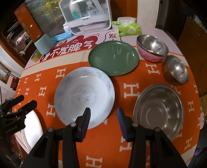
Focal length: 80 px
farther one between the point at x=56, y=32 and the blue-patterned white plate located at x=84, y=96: The point at x=56, y=32.
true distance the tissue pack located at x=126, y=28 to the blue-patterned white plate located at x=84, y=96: 35.5 cm.
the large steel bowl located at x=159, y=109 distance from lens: 17.7 cm.
